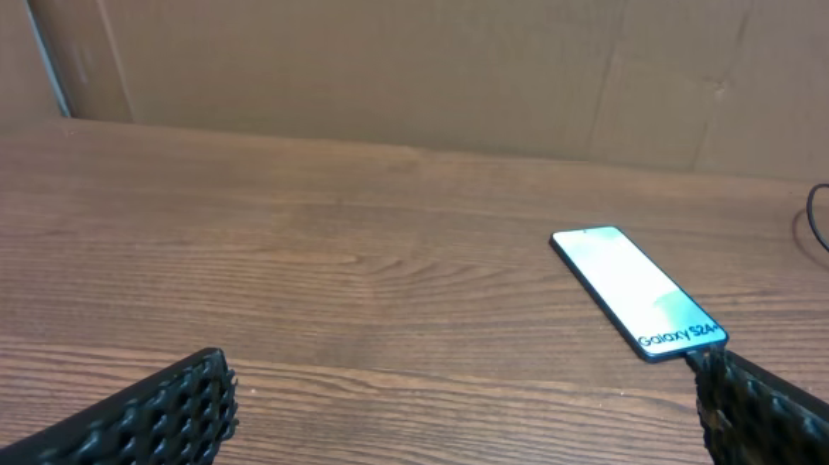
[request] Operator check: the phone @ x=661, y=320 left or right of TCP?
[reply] right
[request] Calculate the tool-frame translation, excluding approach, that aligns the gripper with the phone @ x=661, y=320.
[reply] right 158 mm / down 153 mm
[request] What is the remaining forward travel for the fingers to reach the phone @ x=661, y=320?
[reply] 206 mm
